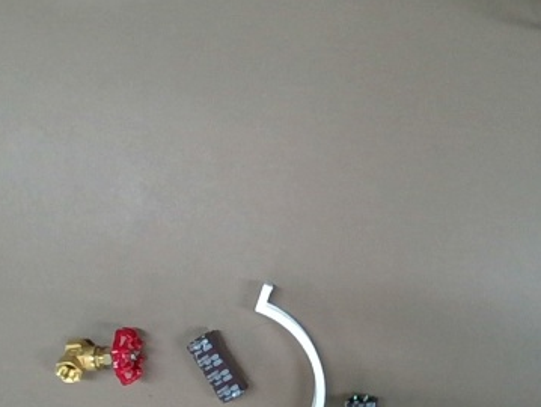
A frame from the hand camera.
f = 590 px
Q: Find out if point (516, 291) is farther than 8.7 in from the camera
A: Yes
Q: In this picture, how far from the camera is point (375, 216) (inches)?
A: 21.3
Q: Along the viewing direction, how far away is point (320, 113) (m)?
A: 0.549
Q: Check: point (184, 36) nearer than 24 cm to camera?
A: No
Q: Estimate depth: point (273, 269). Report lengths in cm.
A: 53.9
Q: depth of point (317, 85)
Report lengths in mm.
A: 551
